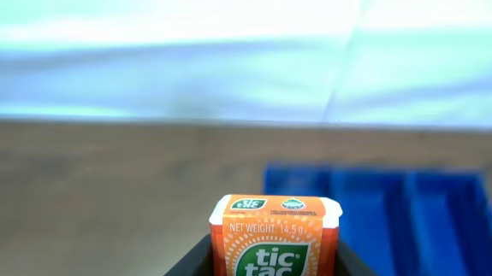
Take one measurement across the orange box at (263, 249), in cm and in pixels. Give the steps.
Real size ≈ 3.5 cm
Edge pixels: (213, 249), (335, 249)
Apparent size = 335 - 213 = 122 px
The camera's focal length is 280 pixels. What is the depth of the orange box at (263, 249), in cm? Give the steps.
Depth = focal length * real size / apparent size = 280 * 3.5 / 122 = 8.0 cm
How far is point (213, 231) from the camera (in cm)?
7.8
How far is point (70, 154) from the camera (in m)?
0.468
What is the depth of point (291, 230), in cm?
7.6
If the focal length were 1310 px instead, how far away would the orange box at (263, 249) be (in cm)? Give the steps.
Depth = focal length * real size / apparent size = 1310 * 3.5 / 122 = 37.6 cm
